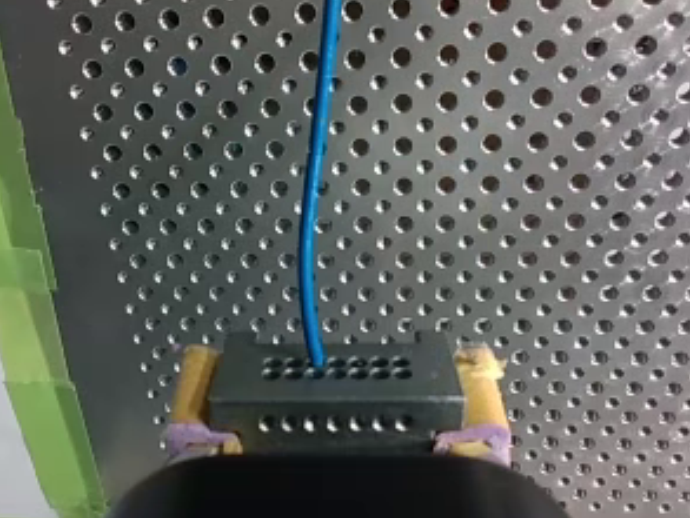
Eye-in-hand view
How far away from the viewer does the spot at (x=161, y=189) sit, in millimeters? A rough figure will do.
351

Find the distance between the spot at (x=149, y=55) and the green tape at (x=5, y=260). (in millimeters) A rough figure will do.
144

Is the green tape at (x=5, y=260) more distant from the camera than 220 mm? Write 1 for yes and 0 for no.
1

